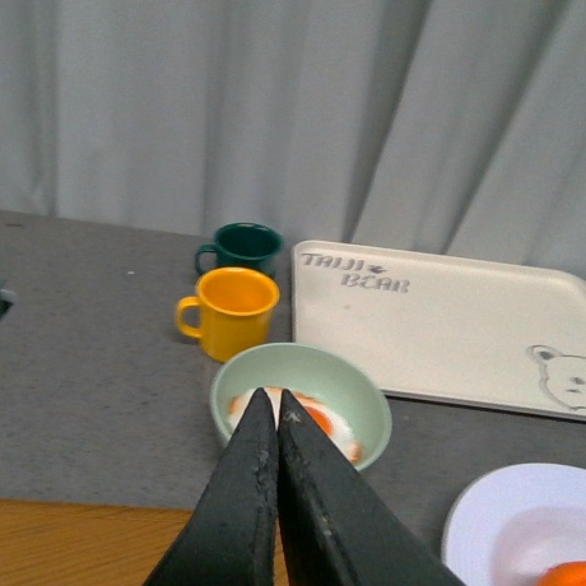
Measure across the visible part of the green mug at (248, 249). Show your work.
Physical span ~ 8.8 cm
Opposite edges: (200, 248), (279, 250)
Apparent span = sqrt((279 - 200)**2 + (250 - 248)**2) = 79 px
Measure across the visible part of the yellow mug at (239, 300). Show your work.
Physical span ~ 9.1 cm
Opposite edges: (201, 345), (262, 274)
Apparent span = sqrt((262 - 201)**2 + (345 - 274)**2) = 94 px
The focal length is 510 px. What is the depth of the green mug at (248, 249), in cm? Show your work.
Distance from the camera = focal length * physical span / apparent span = 510 * 8.8 / 79 = 56.8 cm
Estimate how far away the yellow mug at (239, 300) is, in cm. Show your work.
Distance from the camera = focal length * physical span / apparent span = 510 * 9.1 / 94 = 49.4 cm
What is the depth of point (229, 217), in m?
0.669
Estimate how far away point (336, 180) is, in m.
0.613
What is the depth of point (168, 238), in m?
0.686
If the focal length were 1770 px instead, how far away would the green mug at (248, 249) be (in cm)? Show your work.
Distance from the camera = focal length * physical span / apparent span = 1770 * 8.8 / 79 = 197.2 cm
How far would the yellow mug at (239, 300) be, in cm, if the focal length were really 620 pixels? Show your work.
Distance from the camera = focal length * physical span / apparent span = 620 * 9.1 / 94 = 60.0 cm
